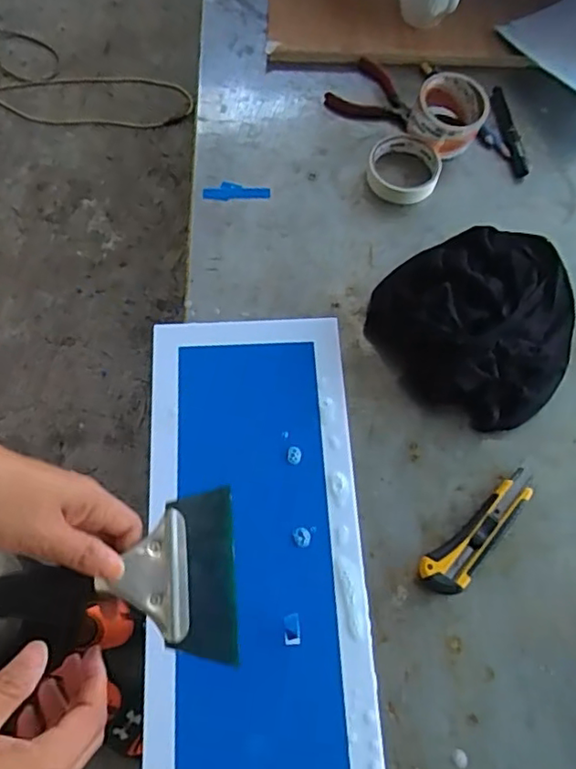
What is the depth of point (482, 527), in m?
0.56
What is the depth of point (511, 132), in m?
0.76
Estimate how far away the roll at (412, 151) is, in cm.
73.5
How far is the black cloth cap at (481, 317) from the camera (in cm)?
64.7
